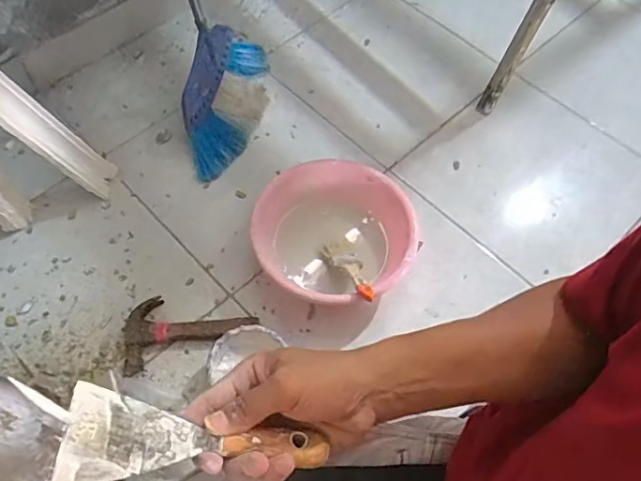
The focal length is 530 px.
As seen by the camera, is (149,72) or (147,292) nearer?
(147,292)

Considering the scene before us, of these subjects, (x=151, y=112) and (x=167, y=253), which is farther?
(x=151, y=112)

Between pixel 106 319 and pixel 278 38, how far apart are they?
74.5 cm

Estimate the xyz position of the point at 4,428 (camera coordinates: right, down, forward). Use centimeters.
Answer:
(-18.8, 11.2, 30.0)

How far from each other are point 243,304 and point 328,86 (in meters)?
0.529

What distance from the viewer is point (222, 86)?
1.076 meters

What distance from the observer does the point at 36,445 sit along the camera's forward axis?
0.309 m

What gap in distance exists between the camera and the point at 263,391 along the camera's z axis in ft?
1.143

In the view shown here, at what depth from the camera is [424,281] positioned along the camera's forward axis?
935mm

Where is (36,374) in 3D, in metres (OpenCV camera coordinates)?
(-0.455, 0.214, 0.813)

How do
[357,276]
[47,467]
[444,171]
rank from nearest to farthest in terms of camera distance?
[47,467]
[357,276]
[444,171]

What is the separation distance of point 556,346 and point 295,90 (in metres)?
0.884

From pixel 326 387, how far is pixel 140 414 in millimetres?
129

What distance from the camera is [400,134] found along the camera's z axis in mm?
1101

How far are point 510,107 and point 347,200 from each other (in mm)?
447

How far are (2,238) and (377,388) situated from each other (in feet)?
2.766

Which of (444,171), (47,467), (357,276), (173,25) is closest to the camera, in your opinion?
(47,467)

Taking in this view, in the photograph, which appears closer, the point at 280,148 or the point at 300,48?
the point at 280,148

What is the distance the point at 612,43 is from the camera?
3.915 feet

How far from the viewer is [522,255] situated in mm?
968

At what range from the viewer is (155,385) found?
0.815m

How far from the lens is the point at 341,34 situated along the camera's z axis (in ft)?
4.089

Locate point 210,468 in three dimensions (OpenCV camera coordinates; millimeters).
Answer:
(-72, 149, 335)
